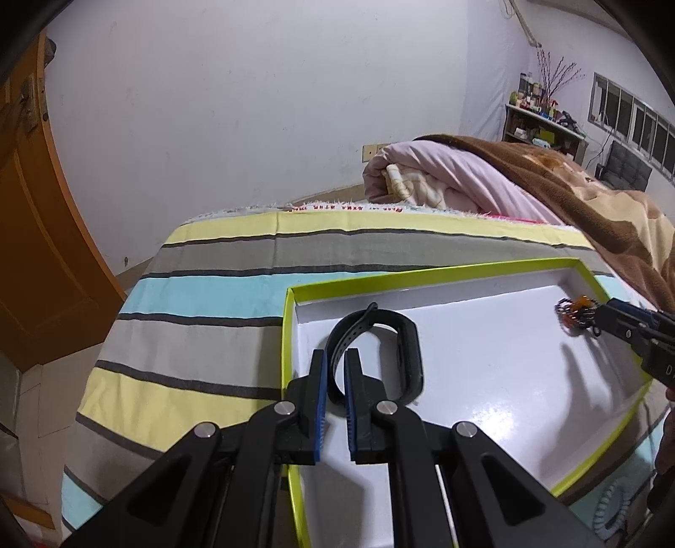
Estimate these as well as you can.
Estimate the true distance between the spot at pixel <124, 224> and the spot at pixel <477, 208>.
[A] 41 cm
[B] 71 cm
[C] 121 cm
C
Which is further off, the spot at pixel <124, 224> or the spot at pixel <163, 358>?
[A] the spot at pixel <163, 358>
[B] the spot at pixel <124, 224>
B
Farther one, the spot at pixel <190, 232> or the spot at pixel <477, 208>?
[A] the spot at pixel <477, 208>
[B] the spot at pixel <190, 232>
A
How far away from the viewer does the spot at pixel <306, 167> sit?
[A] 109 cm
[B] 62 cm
A
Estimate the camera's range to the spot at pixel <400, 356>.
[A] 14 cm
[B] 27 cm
A
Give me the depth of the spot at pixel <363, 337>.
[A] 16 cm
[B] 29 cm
A
